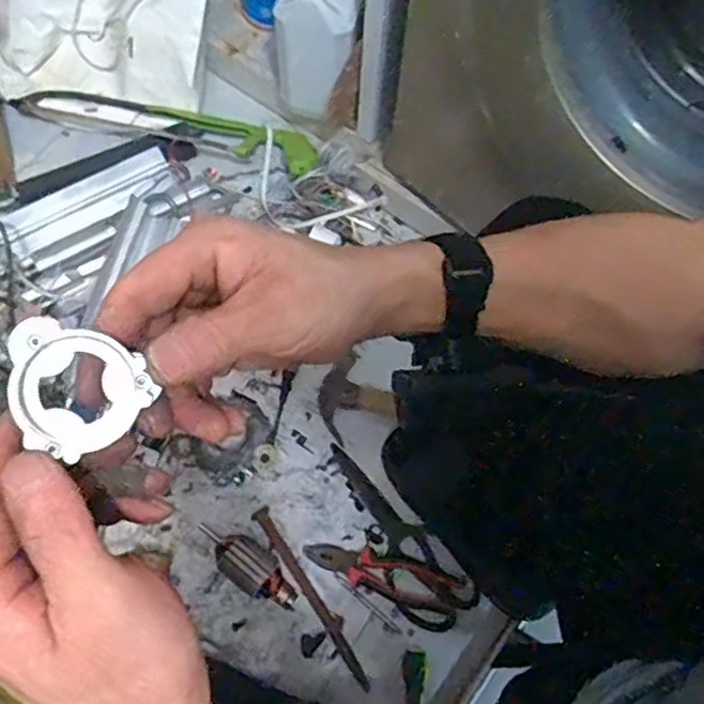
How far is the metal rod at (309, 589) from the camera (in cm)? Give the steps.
Edges: (258, 509), (370, 687)
Physical size across the line of sight ≈ 25.9 cm
Apparent size = √((370 − 258)² + (687 − 509)²) = 210 px
Focal length ≈ 680 px
Distance = focal length × physical size / apparent size = 680 × 25.9 / 210 = 83.9 cm
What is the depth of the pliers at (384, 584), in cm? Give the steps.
Edges: (303, 546), (455, 622)
Physical size across the line of sight ≈ 21.0 cm
Apparent size = √((455 − 303)² + (622 − 546)²) = 170 px
Distance = focal length × physical size / apparent size = 680 × 21.0 / 170 = 84.0 cm
